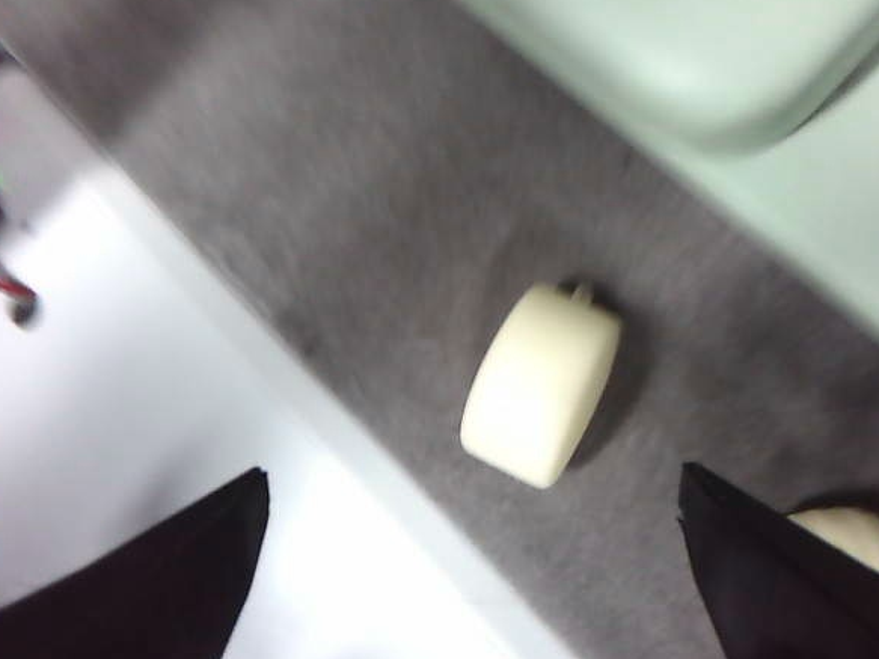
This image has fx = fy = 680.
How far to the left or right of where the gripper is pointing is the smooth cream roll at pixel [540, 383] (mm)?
19 to the right
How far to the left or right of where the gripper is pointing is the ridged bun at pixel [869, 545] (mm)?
110 to the right
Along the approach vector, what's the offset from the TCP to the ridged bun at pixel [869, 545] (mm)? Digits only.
51
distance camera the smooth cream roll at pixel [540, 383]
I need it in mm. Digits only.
204
